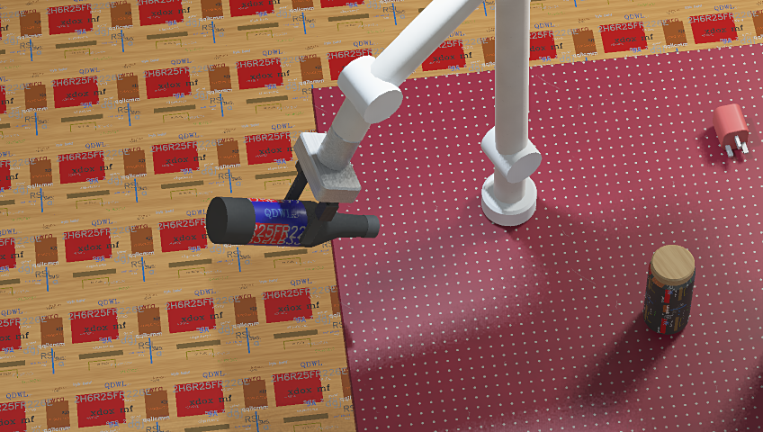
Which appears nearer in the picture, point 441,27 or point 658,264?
point 441,27

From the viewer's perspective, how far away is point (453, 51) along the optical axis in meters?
5.19

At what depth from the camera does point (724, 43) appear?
5198mm

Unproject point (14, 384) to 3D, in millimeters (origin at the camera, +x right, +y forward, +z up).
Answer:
(-578, 4831, -266)

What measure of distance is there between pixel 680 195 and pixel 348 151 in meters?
0.61

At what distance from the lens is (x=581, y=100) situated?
4.32m

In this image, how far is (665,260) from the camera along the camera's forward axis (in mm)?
4005

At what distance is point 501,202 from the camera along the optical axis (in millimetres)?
4180

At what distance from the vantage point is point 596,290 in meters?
4.14

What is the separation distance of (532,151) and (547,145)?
0.638ft

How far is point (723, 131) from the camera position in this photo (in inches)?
166.87

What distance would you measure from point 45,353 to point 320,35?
76.4 cm

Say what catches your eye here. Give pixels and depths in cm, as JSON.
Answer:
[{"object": "charger", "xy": [731, 128], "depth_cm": 423.7}]

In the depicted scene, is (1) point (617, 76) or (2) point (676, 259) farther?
(1) point (617, 76)

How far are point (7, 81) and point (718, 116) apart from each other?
1.43 metres

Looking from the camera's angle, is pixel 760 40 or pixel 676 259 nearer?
pixel 676 259

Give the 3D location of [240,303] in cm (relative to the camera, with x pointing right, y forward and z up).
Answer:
(-22.6, 491.2, -14.1)

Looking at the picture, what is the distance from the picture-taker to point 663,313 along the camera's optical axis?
4053 millimetres
